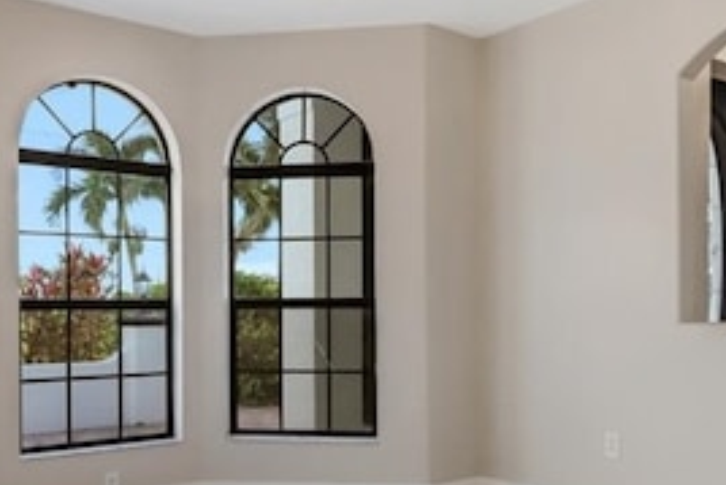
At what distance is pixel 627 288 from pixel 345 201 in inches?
73.0

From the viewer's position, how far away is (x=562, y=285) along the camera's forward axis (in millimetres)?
4767

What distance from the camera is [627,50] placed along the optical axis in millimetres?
4547

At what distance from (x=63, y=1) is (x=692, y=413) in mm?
4050

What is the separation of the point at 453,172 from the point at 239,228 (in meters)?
1.42

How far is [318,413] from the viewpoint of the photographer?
17.0ft

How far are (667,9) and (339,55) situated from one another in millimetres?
1884

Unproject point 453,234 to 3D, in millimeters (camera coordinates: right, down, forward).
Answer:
(567, -31, 5143)

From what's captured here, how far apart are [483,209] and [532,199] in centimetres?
38

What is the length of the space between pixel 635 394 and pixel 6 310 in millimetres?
3453

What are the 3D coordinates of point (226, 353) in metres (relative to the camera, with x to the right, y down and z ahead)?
(-0.88, 0.72, 5.07)

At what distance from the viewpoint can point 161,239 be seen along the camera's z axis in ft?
16.9

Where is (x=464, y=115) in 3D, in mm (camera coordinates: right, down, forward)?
(637, -778, 5281)

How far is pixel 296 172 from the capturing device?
526 centimetres

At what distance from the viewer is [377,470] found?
4.86 meters

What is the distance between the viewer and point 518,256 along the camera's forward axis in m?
5.03

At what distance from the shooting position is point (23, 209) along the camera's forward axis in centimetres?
461

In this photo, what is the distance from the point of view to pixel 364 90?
16.9ft
